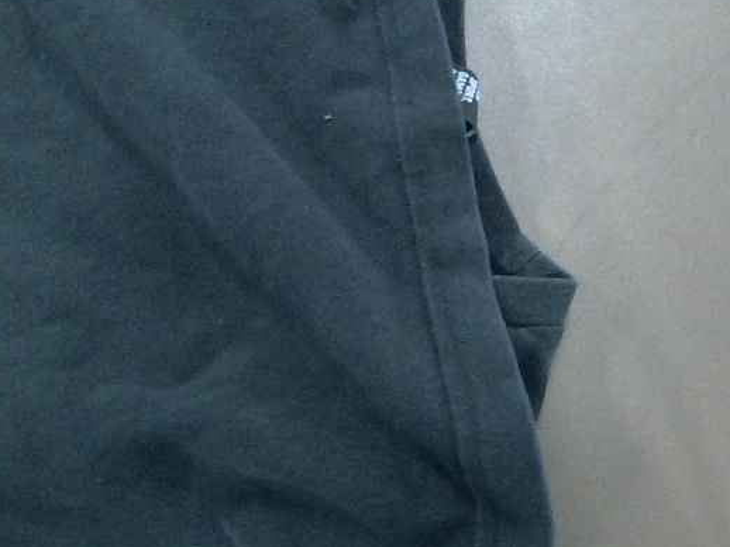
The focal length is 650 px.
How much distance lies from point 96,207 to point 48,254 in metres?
0.023

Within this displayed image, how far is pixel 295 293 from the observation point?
0.208 meters

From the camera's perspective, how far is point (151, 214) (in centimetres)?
22.9

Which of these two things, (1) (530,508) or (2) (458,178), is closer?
(1) (530,508)

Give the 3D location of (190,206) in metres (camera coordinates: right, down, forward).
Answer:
(-0.060, -0.023, 0.224)

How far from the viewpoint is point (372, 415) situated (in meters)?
0.194

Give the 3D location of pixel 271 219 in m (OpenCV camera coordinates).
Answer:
(-0.031, -0.018, 0.214)

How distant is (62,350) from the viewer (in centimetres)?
21.6

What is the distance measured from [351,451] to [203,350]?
0.059m

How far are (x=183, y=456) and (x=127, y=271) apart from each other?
2.62 inches

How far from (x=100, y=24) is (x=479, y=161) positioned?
0.501 ft

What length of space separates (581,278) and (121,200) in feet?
0.533

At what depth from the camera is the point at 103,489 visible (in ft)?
0.671

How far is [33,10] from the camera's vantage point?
258 millimetres

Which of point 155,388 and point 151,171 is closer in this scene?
point 155,388

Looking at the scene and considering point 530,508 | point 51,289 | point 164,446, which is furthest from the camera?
point 51,289

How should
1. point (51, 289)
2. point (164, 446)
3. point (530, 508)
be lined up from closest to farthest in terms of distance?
point (530, 508) → point (164, 446) → point (51, 289)

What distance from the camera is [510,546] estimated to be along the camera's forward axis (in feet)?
0.571

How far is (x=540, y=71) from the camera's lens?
240mm

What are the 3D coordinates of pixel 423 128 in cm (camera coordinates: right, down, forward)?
(1.9, -4.8, 21.7)

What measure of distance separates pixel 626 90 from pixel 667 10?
0.119 feet

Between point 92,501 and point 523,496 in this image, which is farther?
point 92,501

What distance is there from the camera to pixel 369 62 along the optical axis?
0.756 feet
